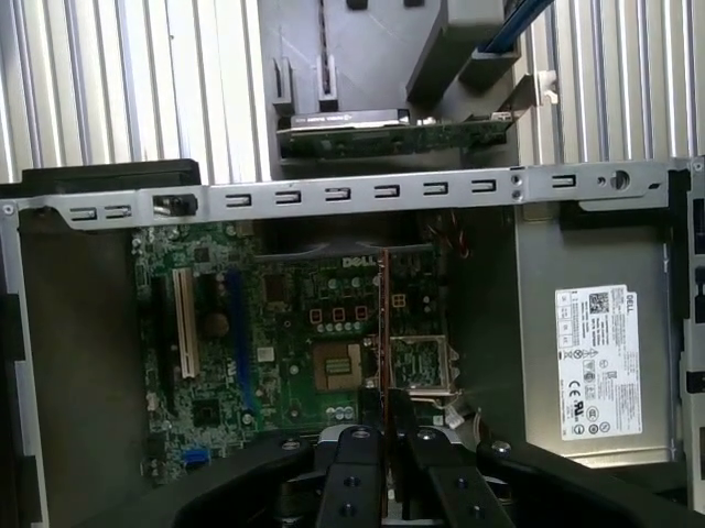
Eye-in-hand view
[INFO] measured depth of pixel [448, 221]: 29.3 cm.
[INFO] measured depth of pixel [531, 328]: 21.8 cm.
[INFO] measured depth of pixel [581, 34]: 36.8 cm.
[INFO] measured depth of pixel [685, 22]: 37.1 cm.
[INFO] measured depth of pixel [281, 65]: 34.2 cm.
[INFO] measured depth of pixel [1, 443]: 19.5 cm.
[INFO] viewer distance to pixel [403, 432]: 12.2 cm.
